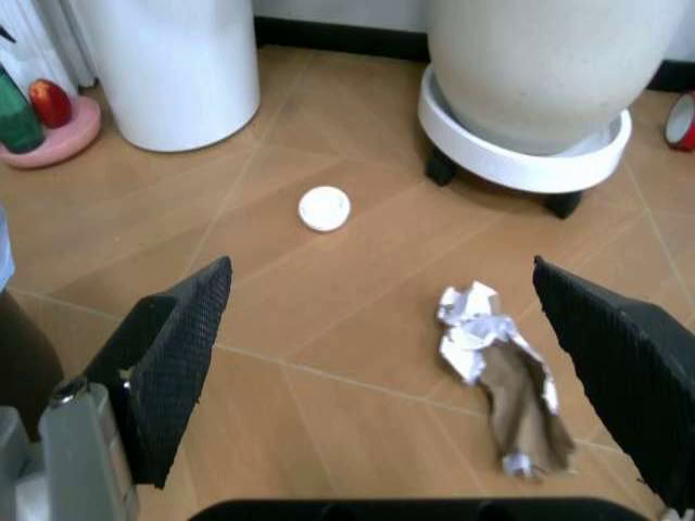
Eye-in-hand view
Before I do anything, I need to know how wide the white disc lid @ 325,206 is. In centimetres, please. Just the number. 9.5
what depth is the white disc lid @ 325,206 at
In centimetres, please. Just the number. 66.5
